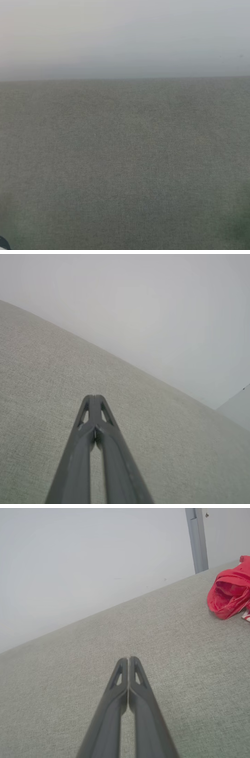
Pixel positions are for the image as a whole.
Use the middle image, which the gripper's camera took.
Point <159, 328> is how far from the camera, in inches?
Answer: 24.9 in
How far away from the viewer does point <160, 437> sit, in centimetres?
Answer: 29.8 cm
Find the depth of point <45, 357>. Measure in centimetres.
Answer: 28.7 cm
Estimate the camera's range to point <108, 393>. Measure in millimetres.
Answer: 305 mm
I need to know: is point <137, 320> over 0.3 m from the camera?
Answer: yep
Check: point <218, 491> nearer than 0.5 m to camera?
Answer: yep
